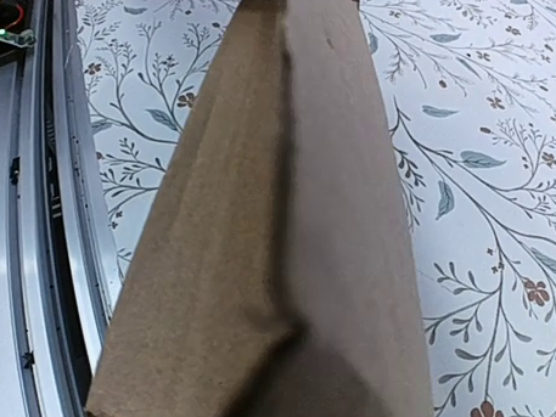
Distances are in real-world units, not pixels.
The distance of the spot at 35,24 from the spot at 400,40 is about 33 centimeters.
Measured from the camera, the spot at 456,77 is 28 centimeters away.
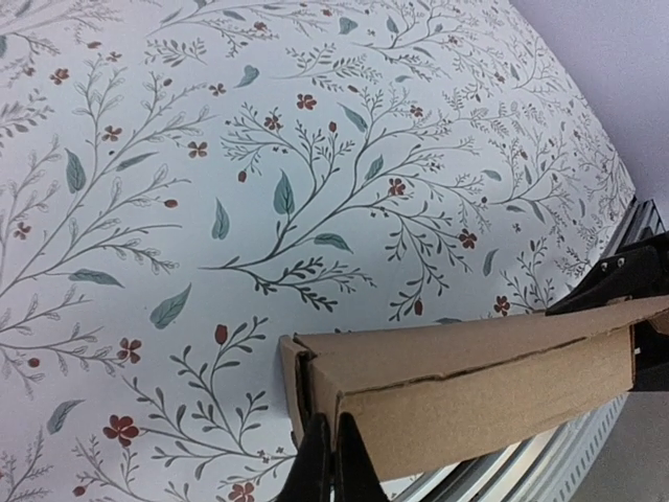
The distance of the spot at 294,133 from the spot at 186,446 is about 22 centimeters.
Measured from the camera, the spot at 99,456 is 15 centimeters away.
